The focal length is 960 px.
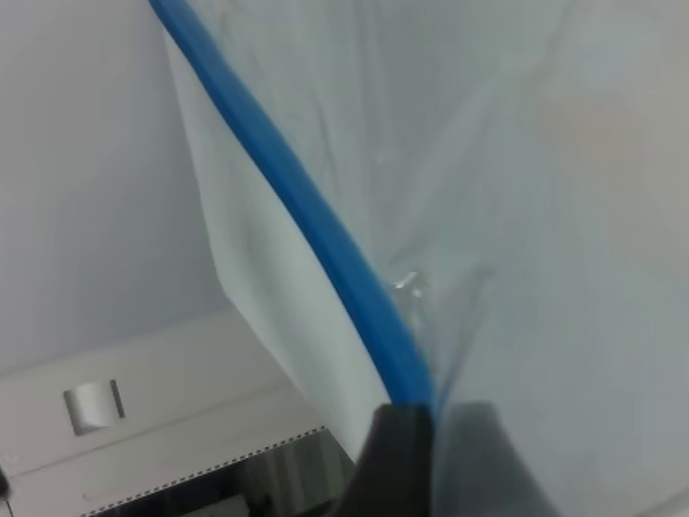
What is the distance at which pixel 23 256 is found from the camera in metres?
0.795

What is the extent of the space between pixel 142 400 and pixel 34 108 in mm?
653

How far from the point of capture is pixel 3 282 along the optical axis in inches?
31.67

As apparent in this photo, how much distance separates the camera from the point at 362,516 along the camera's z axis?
9.1 centimetres

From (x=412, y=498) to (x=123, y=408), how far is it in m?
1.251

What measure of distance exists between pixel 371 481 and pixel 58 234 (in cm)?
73.5

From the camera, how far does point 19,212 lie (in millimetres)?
768

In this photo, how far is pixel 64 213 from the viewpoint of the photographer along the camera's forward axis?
30.83 inches

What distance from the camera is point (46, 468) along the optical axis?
1308 mm

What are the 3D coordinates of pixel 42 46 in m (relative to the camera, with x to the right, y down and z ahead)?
(-0.214, -0.151, 0.696)

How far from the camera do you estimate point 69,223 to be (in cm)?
78.9

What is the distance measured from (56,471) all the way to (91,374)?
157 mm

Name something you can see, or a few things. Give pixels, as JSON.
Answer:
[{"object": "strip", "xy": [263, 143]}]

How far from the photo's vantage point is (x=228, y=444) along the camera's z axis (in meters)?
1.390

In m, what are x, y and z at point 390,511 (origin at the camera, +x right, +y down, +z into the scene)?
(0.004, 0.024, 0.091)
